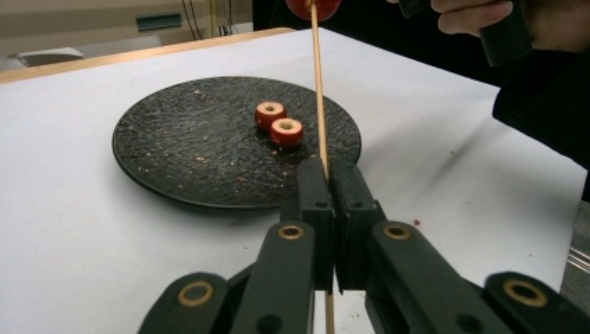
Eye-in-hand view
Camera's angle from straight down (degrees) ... 52°
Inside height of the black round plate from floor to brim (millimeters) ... 14mm
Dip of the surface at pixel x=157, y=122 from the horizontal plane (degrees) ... 15°
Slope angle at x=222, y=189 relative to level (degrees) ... 16°
